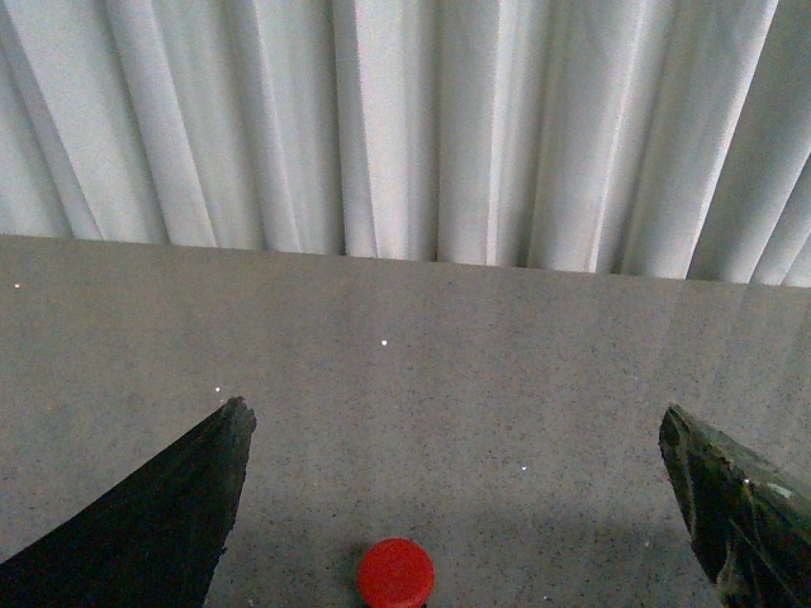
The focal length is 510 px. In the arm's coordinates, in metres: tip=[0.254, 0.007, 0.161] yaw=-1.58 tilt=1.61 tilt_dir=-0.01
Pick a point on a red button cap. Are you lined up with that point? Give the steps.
Red button cap: pixel (395, 579)
Going straight down, the gripper lands: below the picture
Gap right in the picture: about -0.010 m
Gap up in the picture: about 0.076 m
Picture right, in the arm's axes = (cos(yaw), sin(yaw)) = (cos(-1.58), sin(-1.58)) = (-0.009, -1.000)
Picture up, in the arm's axes = (-sin(yaw), cos(yaw)) = (1.000, -0.009)
Move = gap right * picture right + gap up * picture up = -0.010 * (-0.009, -1.000) + 0.076 * (1.000, -0.009) = (0.076, 0.009) m
Goal = tip + move = (0.254, 0.007) + (0.076, 0.009) = (0.330, 0.016) m
Distance to move = sqrt(0.076^2 + 0.009^2) = 0.077 m
Lined up (within 0.02 m)? 0.077 >= 0.02, so no
